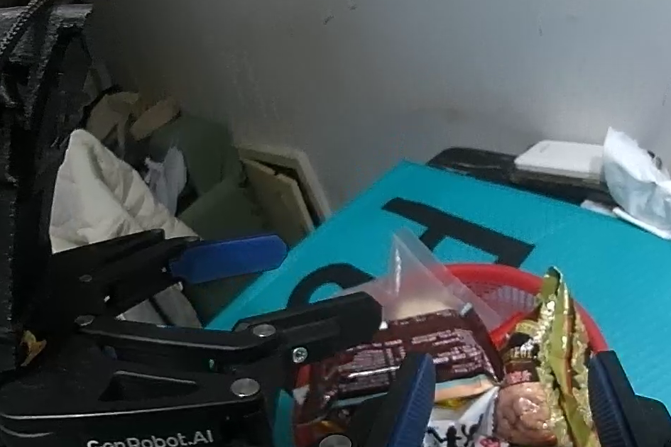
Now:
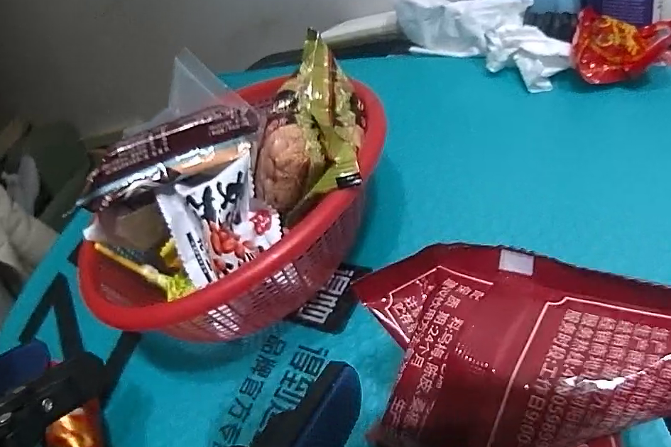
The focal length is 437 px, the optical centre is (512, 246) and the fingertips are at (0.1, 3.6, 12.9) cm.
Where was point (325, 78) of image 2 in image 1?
[565, 326]
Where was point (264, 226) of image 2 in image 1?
out of view
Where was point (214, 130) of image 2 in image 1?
[457, 369]
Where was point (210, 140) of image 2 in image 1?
[452, 376]
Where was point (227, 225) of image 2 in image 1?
out of view
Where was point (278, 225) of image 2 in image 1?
out of view
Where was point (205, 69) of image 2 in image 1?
[426, 249]
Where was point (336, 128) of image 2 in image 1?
[574, 390]
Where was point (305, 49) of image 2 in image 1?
[545, 281]
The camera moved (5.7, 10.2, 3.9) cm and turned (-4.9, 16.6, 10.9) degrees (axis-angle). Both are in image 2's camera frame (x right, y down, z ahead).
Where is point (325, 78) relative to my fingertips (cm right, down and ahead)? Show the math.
Same point in image 1: (565, 326)
Lens distortion: too large to triangulate
Estimated depth ≈ 18.3 cm
Right of the camera ≈ -8.9 cm
Down from the camera ≈ -8.0 cm
Offset = (right, down, depth) - fingertips = (-8.9, -8.0, 18.3) - (0.1, 3.6, 12.9) = (-9.0, -11.6, 5.4) cm
Between the fingers? no
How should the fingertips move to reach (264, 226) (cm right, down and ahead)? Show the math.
Same point in image 1: out of view, so can't triangulate
Estimated depth ≈ 16.5 cm
Right of the camera ≈ -10.6 cm
Down from the camera ≈ -0.8 cm
Offset = (right, down, depth) - fingertips = (-10.6, -0.8, 16.5) - (0.1, 3.6, 12.9) = (-10.7, -4.4, 3.6) cm
Between the fingers? no
